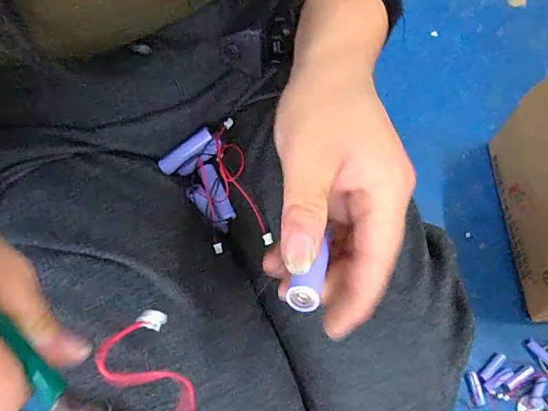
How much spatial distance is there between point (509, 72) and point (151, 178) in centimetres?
92.4

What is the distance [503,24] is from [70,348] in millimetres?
1100

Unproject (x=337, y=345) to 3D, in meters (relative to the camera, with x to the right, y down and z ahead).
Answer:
(0.039, 0.086, 0.265)

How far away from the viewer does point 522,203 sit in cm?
68.1

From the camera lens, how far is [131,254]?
0.268 meters

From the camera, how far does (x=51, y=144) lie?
0.299 meters

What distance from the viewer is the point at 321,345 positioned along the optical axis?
27.1 cm

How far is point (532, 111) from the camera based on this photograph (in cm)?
64.9

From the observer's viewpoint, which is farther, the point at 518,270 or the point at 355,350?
the point at 518,270

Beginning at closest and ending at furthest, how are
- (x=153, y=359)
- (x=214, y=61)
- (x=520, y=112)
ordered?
(x=153, y=359) → (x=214, y=61) → (x=520, y=112)

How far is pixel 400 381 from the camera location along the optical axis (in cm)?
25.5

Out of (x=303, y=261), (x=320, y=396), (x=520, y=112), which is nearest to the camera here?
(x=303, y=261)

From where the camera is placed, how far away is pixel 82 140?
304 mm

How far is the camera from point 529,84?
3.025 feet

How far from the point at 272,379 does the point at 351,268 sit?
0.365 feet

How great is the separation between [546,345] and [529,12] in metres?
0.723

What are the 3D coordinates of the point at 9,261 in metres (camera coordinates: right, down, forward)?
(-0.117, 0.025, 0.193)

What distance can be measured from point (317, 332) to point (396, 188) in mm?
132

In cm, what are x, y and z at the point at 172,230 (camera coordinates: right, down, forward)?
(-7.1, 1.7, 30.3)

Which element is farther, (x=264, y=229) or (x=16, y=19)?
(x=264, y=229)

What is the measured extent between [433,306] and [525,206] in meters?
0.507

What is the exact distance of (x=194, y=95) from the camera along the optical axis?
0.314m

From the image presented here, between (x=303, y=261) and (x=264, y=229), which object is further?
(x=264, y=229)
